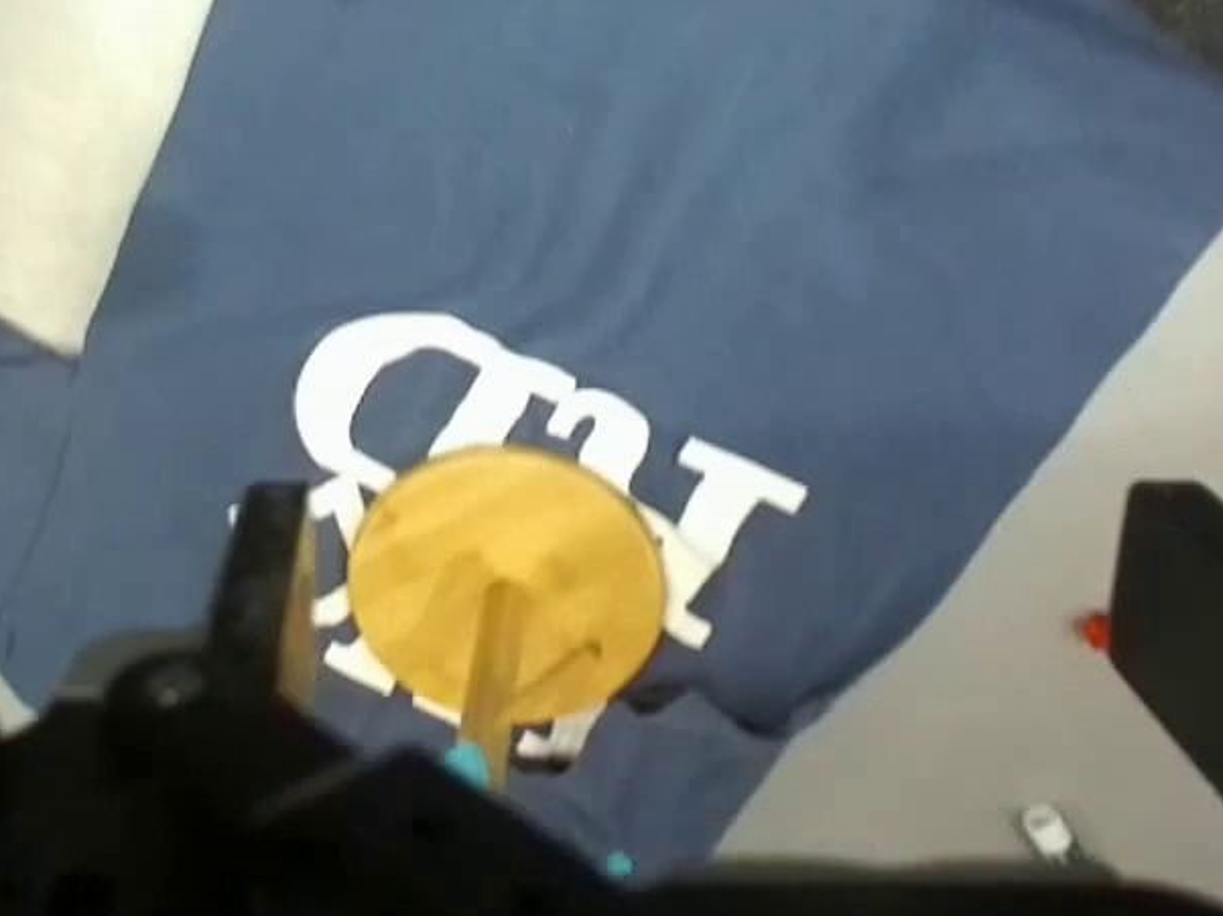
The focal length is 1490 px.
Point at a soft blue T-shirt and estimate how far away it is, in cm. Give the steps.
Location: (697, 179)
Edges: (188, 80), (941, 596)
Apparent size = sqrt((941 - 188)**2 + (596 - 80)**2) = 913 px
Actual size ~ 44.3 cm
Distance from the camera = focal length * actual size / apparent size = 1490 * 44.3 / 913 = 72.3 cm
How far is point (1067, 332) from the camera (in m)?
0.69
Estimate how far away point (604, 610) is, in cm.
75.8
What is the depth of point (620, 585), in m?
0.75
